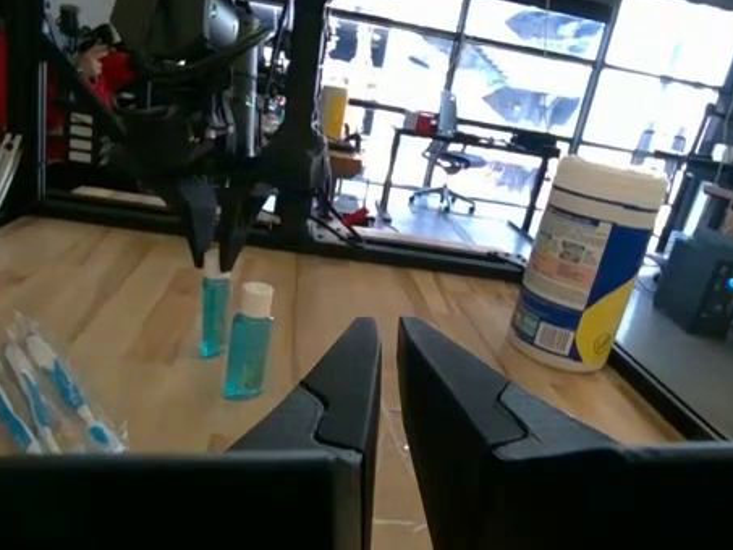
the blue-white toothbrush at pixel (46, 358) lateral offset from the jaws = left by 9.5 inches
approach-axis distance from fingertips to the blue-white toothbrush at pixel (46, 358) = 10.0 inches
